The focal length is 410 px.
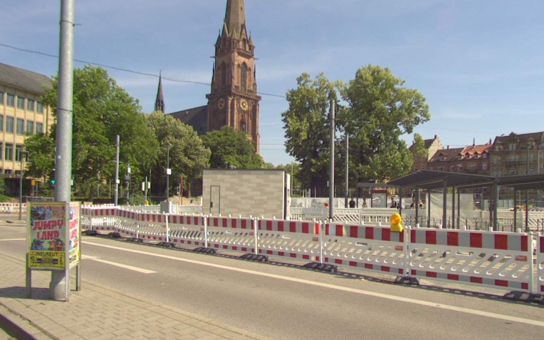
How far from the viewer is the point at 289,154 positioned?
5980cm

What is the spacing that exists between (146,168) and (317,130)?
91.4 feet

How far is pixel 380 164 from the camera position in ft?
181

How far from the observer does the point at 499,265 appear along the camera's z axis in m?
9.51

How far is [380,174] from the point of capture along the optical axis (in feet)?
182

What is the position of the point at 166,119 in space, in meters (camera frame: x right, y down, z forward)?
(-18.15, -8.51, 71.35)

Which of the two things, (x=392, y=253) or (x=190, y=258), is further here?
(x=392, y=253)

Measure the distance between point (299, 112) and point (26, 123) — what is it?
47433 mm

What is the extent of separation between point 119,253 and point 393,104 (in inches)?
2027

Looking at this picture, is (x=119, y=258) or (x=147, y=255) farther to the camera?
(x=147, y=255)

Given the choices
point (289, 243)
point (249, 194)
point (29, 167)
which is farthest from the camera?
point (29, 167)

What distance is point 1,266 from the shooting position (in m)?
8.04

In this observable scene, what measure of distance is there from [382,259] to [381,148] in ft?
170

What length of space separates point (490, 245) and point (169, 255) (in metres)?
8.41

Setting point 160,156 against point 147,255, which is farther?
point 160,156

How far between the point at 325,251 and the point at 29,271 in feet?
25.2

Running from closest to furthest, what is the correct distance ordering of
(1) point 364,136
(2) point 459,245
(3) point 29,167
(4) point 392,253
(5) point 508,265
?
(2) point 459,245, (5) point 508,265, (4) point 392,253, (1) point 364,136, (3) point 29,167

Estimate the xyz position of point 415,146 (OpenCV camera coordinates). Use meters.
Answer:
(21.52, -3.39, 59.98)

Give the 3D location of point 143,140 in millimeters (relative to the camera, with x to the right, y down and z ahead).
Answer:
(-19566, -4352, 63202)

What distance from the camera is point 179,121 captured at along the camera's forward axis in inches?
2810

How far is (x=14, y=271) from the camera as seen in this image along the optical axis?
7.58m

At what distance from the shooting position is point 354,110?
5653 centimetres

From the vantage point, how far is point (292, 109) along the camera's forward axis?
2523 inches
